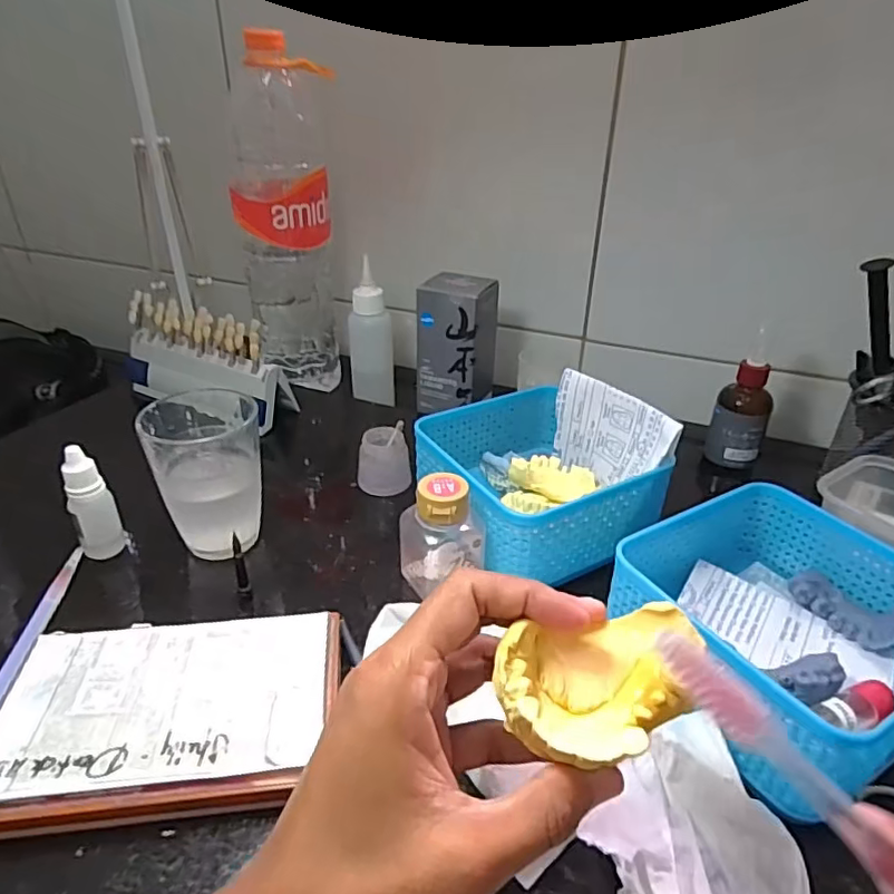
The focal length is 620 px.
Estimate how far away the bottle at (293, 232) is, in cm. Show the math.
Endpoints: (277, 30), (290, 383)
Actual span ≈ 33.0 cm
Span in pixels = √((290 − 277)² + (383 − 30)²) = 353 px
Depth = focal length × actual span ÷ span in pixels = 620 × 33.0 ÷ 353 = 58.0 cm
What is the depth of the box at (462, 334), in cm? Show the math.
Endpoints: (455, 273), (455, 407)
Actual span ≈ 12.0 cm
Span in pixels = 407 − 273 = 134 px
Depth = focal length × actual span ÷ span in pixels = 620 × 12.0 ÷ 134 = 55.5 cm
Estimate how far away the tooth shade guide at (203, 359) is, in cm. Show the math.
Endpoints: (129, 350), (299, 407)
Actual span ≈ 16.1 cm
Span in pixels = √((299 − 129)² + (407 − 350)²) = 179 px
Depth = focal length × actual span ÷ span in pixels = 620 × 16.1 ÷ 179 = 55.8 cm
